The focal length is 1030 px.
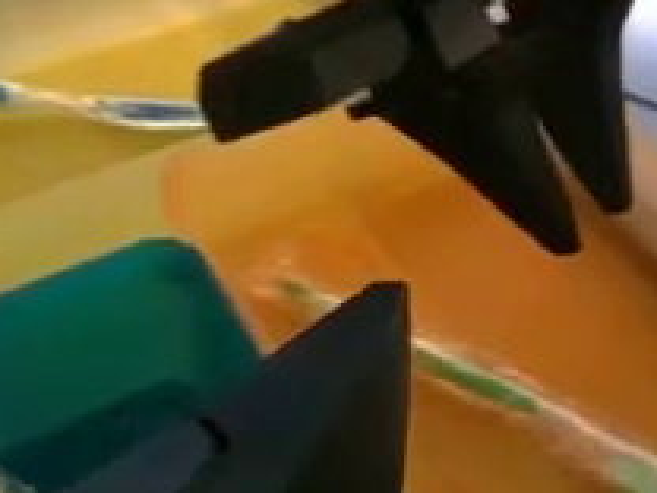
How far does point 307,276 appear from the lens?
45.1 cm

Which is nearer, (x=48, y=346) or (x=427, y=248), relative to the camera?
(x=48, y=346)

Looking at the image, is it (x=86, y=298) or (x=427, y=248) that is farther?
(x=427, y=248)

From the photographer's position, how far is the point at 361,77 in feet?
0.84

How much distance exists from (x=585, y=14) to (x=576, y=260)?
185mm

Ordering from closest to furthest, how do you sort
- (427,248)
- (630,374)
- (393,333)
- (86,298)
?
(393,333) < (86,298) < (630,374) < (427,248)

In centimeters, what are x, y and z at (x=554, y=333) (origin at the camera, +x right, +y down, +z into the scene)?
(9.6, 3.7, 42.8)

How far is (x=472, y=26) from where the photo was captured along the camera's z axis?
27.5cm

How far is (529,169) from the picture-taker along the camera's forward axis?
0.29 metres

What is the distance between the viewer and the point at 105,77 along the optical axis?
55.5 cm

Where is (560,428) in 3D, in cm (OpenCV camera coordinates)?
(8.9, 6.9, 38.9)

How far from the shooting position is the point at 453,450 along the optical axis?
0.39m

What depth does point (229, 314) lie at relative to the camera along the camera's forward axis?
0.36m

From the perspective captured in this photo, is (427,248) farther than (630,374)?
Yes

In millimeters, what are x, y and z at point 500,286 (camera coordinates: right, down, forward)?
(76, 17, 447)

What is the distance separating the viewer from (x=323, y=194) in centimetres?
46.8

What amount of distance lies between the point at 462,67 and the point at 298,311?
0.19 metres

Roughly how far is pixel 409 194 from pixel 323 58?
244 millimetres

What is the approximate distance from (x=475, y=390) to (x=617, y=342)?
0.07 m

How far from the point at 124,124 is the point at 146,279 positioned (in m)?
0.15

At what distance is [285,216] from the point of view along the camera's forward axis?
1.522 ft

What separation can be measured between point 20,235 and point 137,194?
0.04m

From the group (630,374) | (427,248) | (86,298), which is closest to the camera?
(86,298)
